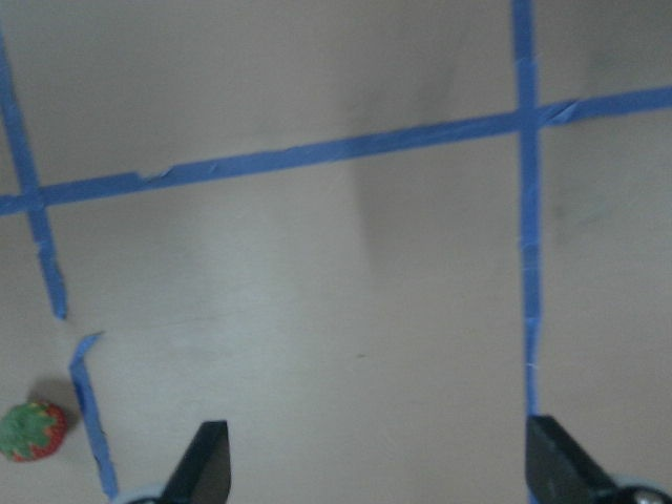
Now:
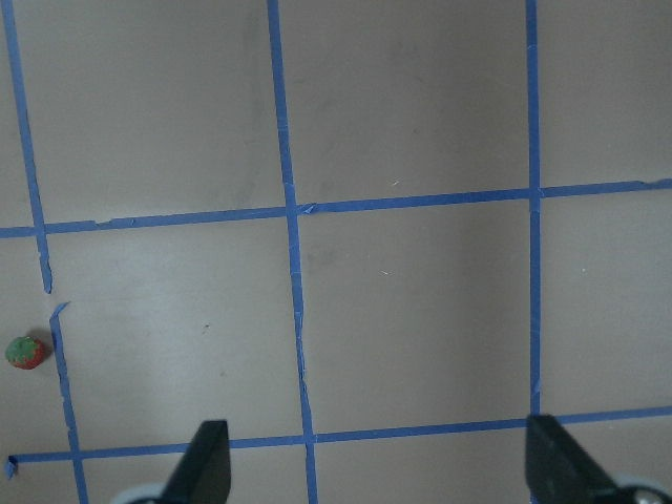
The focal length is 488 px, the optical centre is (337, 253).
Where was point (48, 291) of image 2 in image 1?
[61, 315]
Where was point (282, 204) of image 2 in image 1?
[512, 106]
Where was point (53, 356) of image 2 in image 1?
[81, 428]
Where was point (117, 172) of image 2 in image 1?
[171, 68]
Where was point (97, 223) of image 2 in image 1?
[142, 177]
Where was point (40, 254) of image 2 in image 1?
[39, 247]
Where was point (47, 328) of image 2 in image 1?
[66, 380]
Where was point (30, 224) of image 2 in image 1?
[14, 190]
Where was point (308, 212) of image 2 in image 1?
[561, 120]
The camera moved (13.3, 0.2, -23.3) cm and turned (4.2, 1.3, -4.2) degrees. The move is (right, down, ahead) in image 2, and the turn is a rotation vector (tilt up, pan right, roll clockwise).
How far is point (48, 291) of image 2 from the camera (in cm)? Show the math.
Match in image 1: (61, 315)
Lens distortion: small
Without the rotation = (61, 315) rotated by (-4.2, -1.3, 4.2) degrees = (38, 331)
Shift in y = 331 - 291 = 40 px
Pixels from centre = 331 - 253 = 78 px
Depth = (focal length × move down - pixels from centre × move ahead) / shift = (488 × 0.2 - 78 × (-23.3)) / 40 = (97.6 - (-1817.4)) / 40 = 1915 / 40 = 47.9 cm
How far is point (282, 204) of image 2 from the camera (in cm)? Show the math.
Match in image 1: (512, 106)
Lens distortion: small
Without the rotation = (512, 106) rotated by (-4.2, -1.3, 4.2) degrees = (505, 158)
Shift in x = 505 - 282 = 223 px
Pixels from centre = 505 - 337 = 168 px
Depth = (focal length × move right - pixels from centre × move ahead) / shift = (488 × 13.3 - 168 × (-23.3)) / 223 = (6490.4 - (-3914.4)) / 223 = 10404.8 / 223 = 46.7 cm
